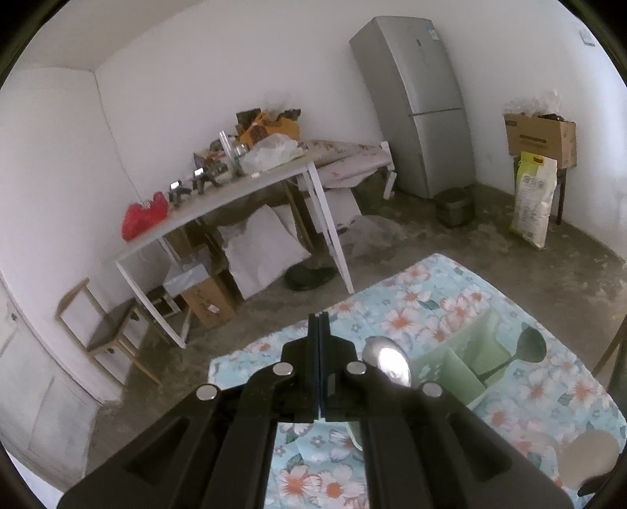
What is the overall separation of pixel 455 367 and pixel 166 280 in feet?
4.585

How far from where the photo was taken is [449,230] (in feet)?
4.525

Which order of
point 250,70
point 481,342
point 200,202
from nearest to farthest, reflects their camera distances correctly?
point 481,342
point 200,202
point 250,70

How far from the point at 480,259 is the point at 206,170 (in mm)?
1618

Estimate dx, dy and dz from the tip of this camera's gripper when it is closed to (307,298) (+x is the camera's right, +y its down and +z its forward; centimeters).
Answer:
(-3.1, 16.1, 118.8)

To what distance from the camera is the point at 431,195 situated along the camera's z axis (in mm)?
1733

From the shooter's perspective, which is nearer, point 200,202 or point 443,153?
point 200,202

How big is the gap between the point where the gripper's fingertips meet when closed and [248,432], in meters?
0.083

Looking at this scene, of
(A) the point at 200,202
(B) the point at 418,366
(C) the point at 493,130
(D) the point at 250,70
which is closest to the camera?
(B) the point at 418,366

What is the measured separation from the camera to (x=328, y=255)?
1602 mm

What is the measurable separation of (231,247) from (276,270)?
0.339m

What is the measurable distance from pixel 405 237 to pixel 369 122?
123.6 cm

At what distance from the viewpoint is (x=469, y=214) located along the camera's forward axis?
4.326 ft

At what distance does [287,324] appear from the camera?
3.941 ft

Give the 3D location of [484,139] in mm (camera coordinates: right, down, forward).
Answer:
(1429, -1036, 1436)

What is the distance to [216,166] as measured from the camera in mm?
1181

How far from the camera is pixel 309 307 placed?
1.254 meters

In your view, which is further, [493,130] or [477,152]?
[477,152]

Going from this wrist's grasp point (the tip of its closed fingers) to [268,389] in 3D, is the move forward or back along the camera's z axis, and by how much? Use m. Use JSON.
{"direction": "back", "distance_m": 0.064}

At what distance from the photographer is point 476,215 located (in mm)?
1398

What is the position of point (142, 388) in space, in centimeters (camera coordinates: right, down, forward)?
(-103.0, 75.5, 102.6)

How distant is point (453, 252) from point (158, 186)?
2447 mm

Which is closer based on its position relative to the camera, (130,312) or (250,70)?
(130,312)

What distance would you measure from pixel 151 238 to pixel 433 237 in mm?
1563

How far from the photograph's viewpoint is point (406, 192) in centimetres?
205.2

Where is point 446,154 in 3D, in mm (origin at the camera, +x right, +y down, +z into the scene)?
(1065, -877, 1581)

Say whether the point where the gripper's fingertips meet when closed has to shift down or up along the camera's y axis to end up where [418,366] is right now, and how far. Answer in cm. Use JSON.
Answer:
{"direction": "down", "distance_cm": 5.6}
